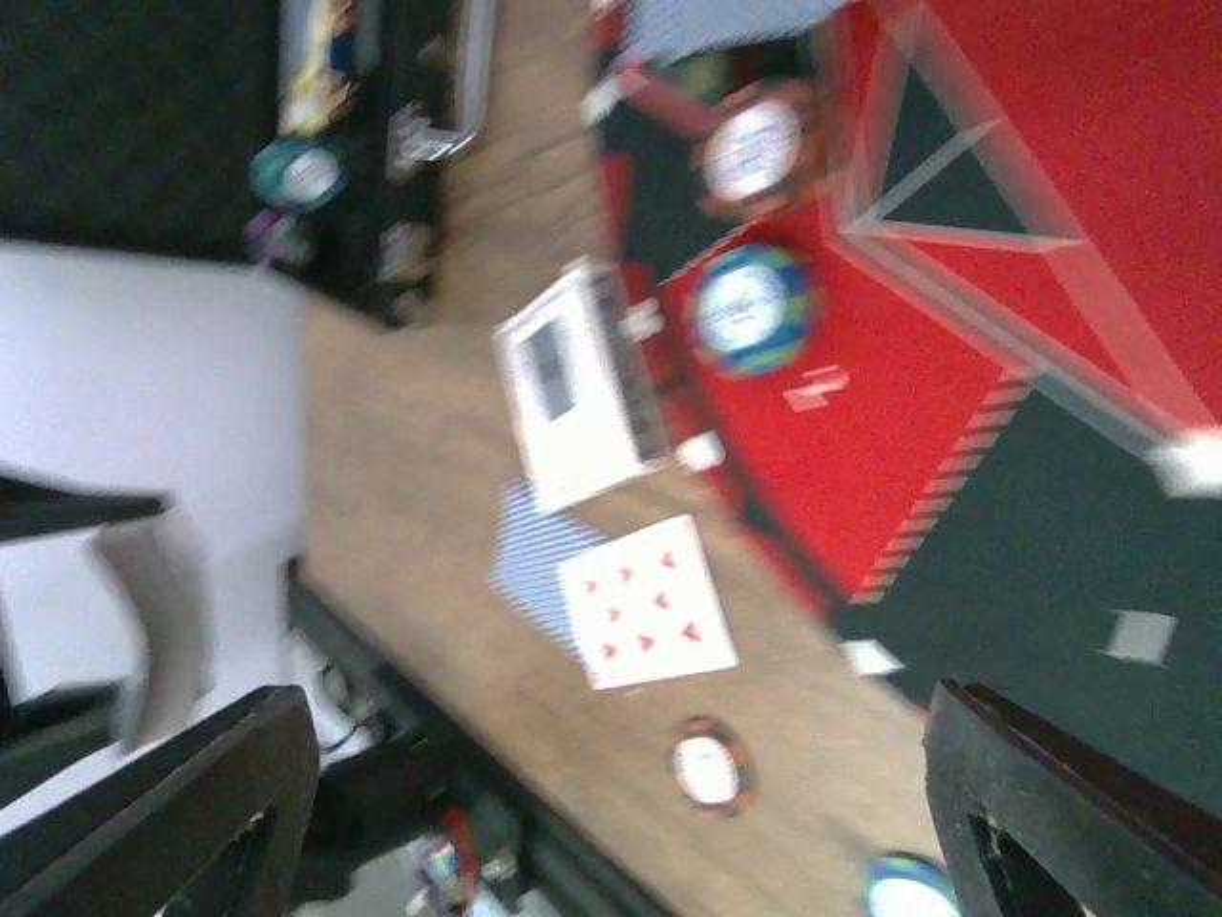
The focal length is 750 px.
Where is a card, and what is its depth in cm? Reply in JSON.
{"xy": [646, 619], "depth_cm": 32.0}
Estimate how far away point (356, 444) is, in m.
0.538
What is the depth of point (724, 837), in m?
0.299
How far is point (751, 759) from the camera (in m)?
0.284
